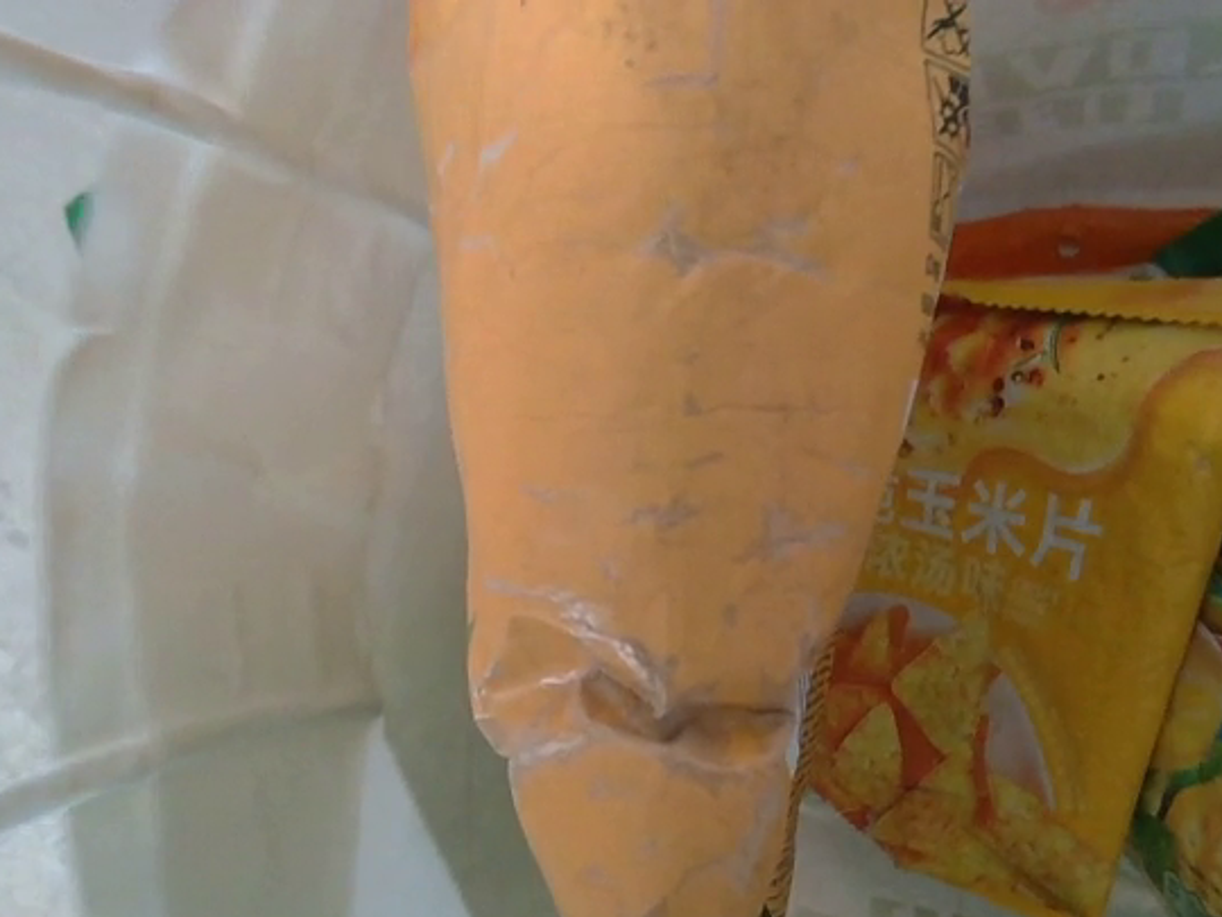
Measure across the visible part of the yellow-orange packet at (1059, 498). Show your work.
Physical span ≈ 13.5 cm
Edges: (936, 873), (1130, 283)
Span in the image = √((1130 - 936)² + (873 - 283)²) = 621 px
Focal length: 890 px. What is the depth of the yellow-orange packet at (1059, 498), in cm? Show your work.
Depth = focal length · physical span / span in the image = 890 · 13.5 / 621 = 19.3 cm
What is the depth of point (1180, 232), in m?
0.217
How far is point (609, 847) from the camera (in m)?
0.068
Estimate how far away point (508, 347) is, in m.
0.073
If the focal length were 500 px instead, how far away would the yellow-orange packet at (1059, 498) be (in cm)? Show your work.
Depth = focal length · physical span / span in the image = 500 · 13.5 / 621 = 10.9 cm
